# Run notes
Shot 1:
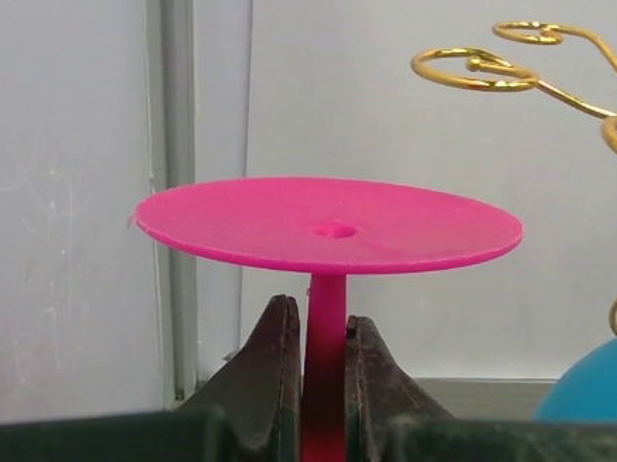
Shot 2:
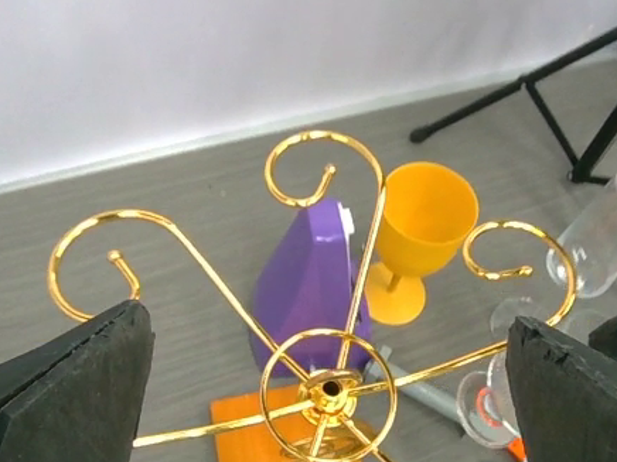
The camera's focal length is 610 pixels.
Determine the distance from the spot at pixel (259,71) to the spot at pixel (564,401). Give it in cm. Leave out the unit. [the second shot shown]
64.3

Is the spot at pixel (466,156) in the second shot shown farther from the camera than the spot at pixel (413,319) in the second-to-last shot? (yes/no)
Yes

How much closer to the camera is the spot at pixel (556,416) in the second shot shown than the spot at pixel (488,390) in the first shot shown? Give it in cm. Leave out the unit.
46.5

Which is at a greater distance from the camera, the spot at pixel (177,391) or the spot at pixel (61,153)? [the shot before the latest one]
spot at pixel (177,391)

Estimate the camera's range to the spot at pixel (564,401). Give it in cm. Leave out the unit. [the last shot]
10.8

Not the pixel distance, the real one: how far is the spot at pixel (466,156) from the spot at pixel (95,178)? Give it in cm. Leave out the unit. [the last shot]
44.3

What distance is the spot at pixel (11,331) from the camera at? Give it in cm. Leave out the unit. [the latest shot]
59.2

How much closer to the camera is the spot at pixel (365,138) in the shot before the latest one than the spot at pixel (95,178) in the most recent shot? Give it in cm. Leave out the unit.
20.0

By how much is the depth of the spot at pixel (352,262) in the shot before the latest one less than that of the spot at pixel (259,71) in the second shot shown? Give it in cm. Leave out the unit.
60.5

